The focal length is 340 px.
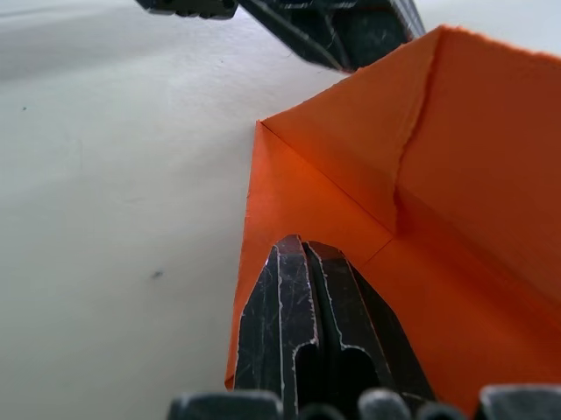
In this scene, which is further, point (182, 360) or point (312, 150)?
point (312, 150)

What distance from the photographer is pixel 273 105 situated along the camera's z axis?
150 millimetres

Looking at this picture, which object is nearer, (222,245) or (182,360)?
(182,360)

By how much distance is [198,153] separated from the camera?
133 mm

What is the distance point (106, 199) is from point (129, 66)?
0.088m

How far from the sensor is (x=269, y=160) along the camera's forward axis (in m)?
0.132

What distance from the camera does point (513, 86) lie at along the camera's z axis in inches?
2.46

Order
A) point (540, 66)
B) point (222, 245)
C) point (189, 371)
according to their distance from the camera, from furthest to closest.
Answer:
point (222, 245) > point (189, 371) > point (540, 66)

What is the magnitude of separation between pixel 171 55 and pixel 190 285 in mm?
132

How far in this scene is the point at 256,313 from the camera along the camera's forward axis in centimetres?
6.6

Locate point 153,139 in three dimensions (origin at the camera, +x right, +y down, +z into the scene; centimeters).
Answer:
(-5.1, -2.8, 13.8)

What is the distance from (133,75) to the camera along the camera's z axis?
0.167m

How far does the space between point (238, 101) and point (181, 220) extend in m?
0.066

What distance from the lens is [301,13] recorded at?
9.1 cm

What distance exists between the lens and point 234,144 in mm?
135

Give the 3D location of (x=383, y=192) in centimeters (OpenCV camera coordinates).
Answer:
(3.1, -0.4, 10.2)

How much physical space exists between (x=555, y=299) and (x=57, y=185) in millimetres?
154

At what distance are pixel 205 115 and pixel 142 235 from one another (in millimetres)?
63

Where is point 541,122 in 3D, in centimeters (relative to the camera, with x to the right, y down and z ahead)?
(4.7, -1.5, 6.1)

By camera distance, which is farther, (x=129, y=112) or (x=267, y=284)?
(x=129, y=112)

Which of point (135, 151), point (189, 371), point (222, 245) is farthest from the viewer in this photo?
point (135, 151)

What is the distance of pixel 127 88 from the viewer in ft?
0.526

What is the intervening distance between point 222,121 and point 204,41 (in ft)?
0.226
